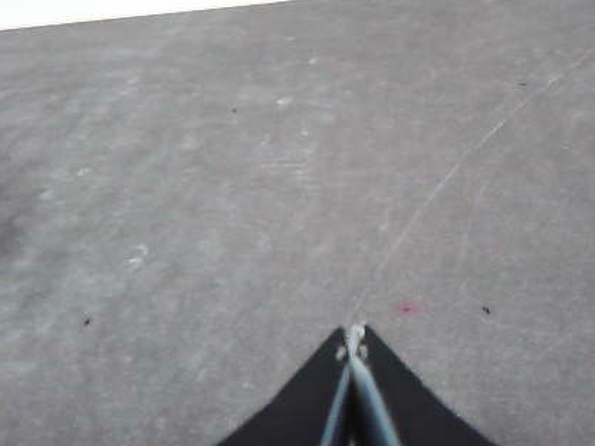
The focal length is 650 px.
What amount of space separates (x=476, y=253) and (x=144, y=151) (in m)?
0.26

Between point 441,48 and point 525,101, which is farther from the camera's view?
point 441,48

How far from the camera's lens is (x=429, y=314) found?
0.30 m

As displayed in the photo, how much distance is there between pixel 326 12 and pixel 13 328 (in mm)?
482

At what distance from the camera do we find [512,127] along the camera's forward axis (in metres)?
0.43

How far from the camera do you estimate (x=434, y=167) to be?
40.2cm

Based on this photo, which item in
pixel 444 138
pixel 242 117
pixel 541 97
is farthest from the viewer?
pixel 242 117

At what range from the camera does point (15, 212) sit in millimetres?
437

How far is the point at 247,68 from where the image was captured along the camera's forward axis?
590 millimetres

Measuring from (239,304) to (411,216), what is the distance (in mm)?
109

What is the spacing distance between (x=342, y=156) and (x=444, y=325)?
0.17 m

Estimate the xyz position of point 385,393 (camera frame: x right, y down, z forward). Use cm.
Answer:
(1.3, 2.6, 9.8)

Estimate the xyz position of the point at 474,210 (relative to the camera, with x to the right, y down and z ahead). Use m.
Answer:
(0.100, -0.007, 0.357)

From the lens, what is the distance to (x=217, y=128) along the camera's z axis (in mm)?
496

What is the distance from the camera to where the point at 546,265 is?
31.0 cm

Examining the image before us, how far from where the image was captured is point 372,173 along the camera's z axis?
0.41 metres

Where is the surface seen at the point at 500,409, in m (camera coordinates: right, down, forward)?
(0.080, 0.073, 0.249)

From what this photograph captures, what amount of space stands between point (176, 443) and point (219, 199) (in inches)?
7.09

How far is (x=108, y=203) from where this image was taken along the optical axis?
1.404ft

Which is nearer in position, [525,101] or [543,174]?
[543,174]

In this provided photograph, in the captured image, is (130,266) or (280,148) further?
(280,148)

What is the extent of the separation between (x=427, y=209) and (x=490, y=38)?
0.27 m

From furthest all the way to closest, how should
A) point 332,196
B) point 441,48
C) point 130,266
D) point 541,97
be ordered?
point 441,48 → point 541,97 → point 332,196 → point 130,266
